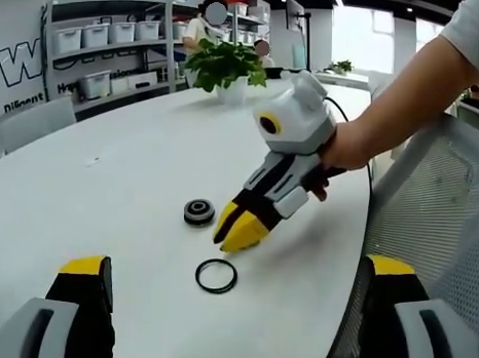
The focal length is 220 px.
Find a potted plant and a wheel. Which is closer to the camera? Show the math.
Potted plant: pixel (223, 66), depth: about 83.5 cm
Wheel: pixel (199, 212), depth: about 27.9 cm
Compare the depths: 27.9 < 83.5
Answer: wheel
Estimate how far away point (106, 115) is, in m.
0.901
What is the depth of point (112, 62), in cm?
220.2
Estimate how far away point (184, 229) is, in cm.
27.5
